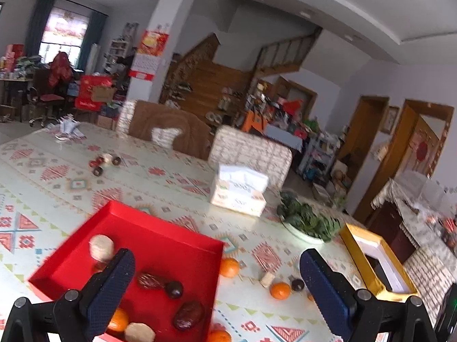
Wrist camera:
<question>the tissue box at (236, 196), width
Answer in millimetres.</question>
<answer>73 millimeters</answer>
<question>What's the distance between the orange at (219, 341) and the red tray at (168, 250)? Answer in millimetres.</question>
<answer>188 millimeters</answer>
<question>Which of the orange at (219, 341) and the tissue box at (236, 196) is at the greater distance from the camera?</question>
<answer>the tissue box</answer>
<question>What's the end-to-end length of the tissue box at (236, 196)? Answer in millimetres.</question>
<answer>149 millimeters</answer>
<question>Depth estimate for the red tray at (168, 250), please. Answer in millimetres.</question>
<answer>354 millimeters</answer>
